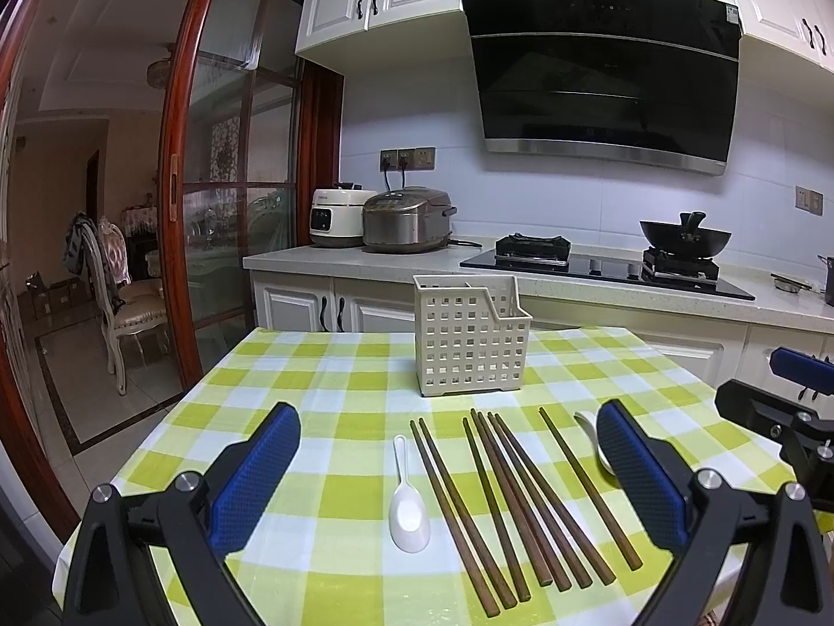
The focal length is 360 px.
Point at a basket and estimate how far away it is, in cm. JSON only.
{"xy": [471, 322], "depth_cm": 44.7}
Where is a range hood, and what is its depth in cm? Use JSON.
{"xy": [584, 67], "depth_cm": 90.5}
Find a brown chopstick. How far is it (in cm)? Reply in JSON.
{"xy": [484, 594], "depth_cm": 18.9}
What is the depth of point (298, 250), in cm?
129.1
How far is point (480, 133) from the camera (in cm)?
131.9
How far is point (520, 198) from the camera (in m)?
1.33
